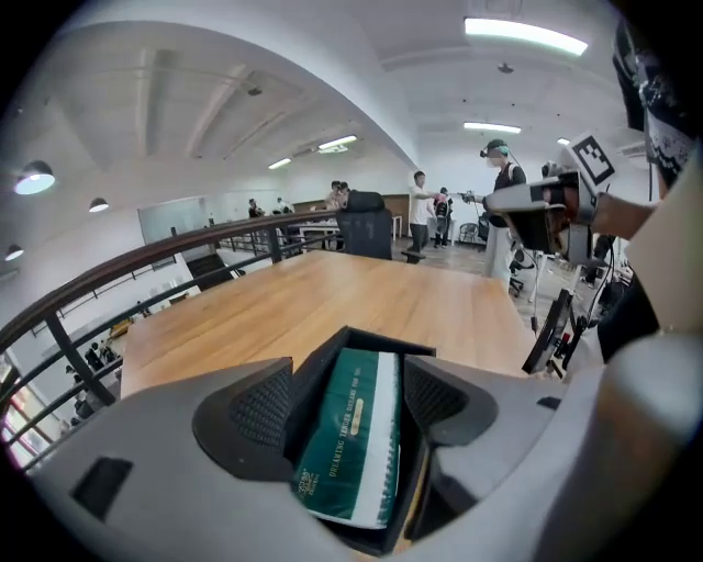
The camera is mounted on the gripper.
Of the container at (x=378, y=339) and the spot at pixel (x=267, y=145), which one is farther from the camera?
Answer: the spot at pixel (x=267, y=145)
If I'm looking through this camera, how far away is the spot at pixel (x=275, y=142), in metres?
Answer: 4.120 m
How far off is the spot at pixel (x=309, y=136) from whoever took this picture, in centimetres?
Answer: 407.7 cm
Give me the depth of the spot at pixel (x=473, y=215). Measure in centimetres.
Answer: 400.0 cm
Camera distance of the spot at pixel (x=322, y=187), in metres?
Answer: 5.650 m
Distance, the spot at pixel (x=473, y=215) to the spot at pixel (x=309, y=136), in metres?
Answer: 5.472 m
